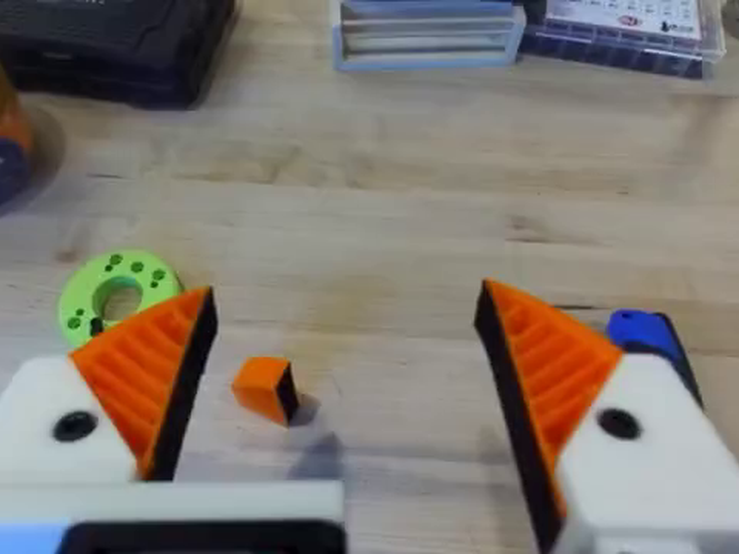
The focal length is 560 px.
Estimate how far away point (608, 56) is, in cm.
55.9
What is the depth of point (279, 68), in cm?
56.8
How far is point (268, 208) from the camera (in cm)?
48.7
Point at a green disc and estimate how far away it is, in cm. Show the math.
Location: (128, 268)
Edge pixels: (59, 316), (162, 261)
Span in pixels = sqrt((162 - 59)^2 + (316 - 261)^2) = 117 px
Physical span ≈ 8.4 cm
Distance from the camera = focal length * physical span / span in pixels = 560 * 8.4 / 117 = 40.2 cm
